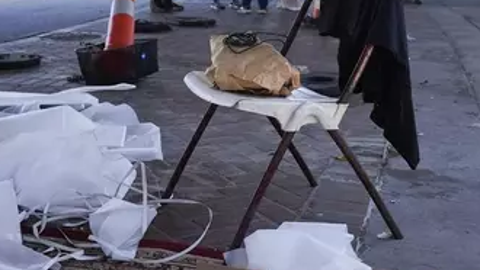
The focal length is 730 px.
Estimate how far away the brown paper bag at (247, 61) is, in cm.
290.8
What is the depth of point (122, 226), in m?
2.959
